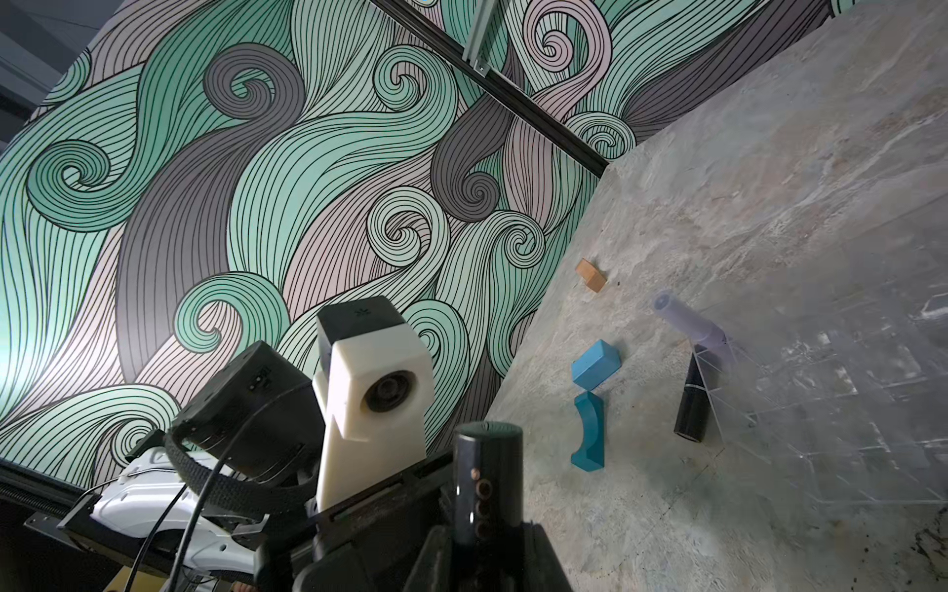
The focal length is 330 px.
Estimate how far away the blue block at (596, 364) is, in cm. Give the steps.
True size ≈ 6.1 cm
Edges: (575, 384), (615, 348)
Size in the image = √((615 − 575)² + (384 − 348)²) = 54 px
Depth = focal length × true size / size in the image = 330 × 6.1 / 54 = 37.3 cm
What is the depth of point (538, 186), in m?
0.764
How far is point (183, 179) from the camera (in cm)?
58.1
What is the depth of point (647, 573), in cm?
24.4
